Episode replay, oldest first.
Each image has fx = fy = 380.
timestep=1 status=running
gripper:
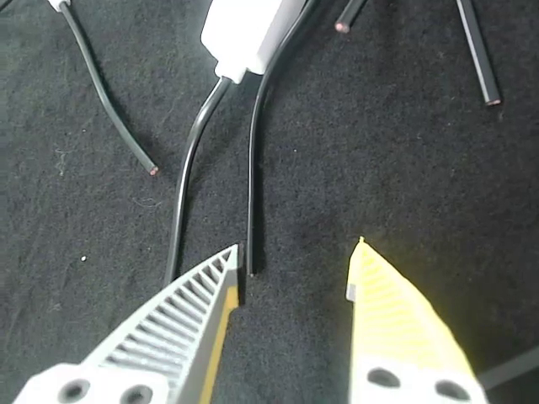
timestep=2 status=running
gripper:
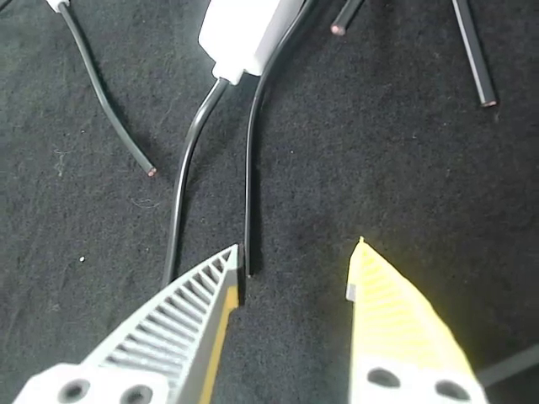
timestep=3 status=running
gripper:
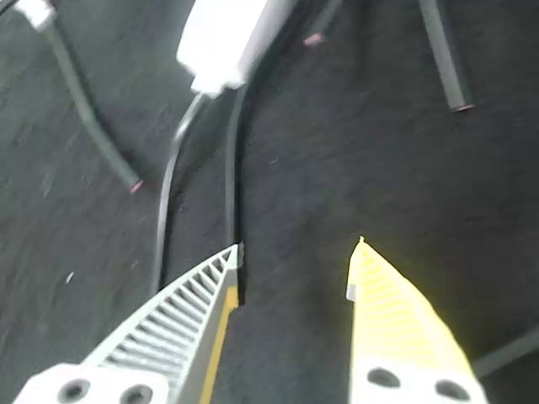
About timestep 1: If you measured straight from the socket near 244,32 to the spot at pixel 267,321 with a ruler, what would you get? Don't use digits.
eleven centimetres

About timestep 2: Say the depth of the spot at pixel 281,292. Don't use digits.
fourteen centimetres

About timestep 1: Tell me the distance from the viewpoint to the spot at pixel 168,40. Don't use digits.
eighteen centimetres

